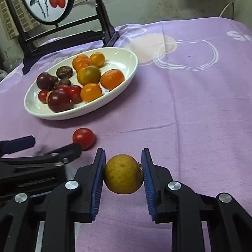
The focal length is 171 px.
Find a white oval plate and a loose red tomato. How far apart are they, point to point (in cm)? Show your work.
White oval plate: at (109, 97), depth ≈ 26.0 cm
Loose red tomato: at (82, 139), depth ≈ 22.4 cm
Gap in the image plane ≈ 6.8 cm
Depth gap = 26.0 - 22.4 = 3.6 cm
Distance = √(gap in the image plane² + depth gap²) = √(6.8² + 3.6²) = 7.7 cm
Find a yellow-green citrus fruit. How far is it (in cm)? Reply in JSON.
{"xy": [122, 174], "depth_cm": 10.0}
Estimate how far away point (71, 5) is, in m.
0.41
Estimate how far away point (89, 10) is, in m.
1.02
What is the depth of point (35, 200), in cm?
6.9
